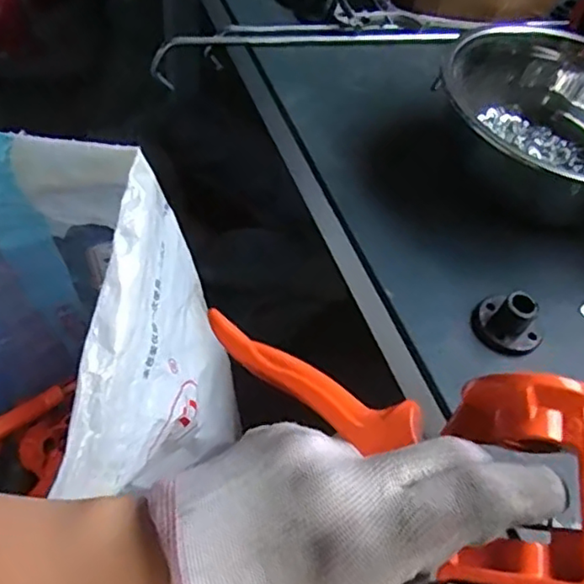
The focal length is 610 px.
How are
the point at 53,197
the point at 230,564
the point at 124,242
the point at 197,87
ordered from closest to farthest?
the point at 230,564 < the point at 124,242 < the point at 53,197 < the point at 197,87

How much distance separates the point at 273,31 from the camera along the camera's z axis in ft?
1.878

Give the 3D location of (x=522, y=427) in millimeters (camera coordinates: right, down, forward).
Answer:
(78, 46, 206)

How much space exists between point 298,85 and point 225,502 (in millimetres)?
430

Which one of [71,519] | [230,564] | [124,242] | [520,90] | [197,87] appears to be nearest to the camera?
[230,564]

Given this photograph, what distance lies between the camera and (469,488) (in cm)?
17.8

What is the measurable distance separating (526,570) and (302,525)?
75mm

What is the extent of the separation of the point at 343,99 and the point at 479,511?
423mm

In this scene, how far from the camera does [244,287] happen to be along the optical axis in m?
0.958

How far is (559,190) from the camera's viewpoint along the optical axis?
43.1 centimetres

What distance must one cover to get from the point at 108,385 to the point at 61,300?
0.243m

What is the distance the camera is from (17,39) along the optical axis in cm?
139.4

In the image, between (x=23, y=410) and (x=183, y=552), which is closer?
(x=183, y=552)

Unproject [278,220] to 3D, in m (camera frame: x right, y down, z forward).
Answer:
(-0.022, -0.119, 1.018)

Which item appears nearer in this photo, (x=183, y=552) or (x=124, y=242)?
(x=183, y=552)

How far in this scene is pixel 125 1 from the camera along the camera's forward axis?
1.071 meters

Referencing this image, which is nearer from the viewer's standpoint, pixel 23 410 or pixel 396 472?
pixel 396 472

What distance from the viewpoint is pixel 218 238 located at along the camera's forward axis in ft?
3.281

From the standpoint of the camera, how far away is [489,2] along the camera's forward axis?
2.020 feet

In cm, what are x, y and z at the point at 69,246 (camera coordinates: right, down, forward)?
(-18.4, -3.7, 50.1)

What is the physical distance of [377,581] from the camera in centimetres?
17.4

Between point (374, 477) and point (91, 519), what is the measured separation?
99mm

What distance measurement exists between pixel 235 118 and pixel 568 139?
0.615 m
